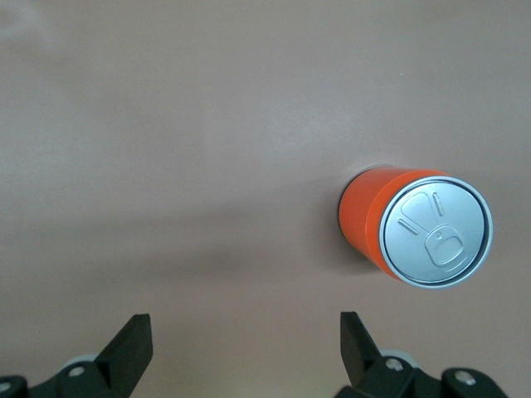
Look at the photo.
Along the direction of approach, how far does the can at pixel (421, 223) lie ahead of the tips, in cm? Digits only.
29.0
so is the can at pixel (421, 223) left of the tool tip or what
nope
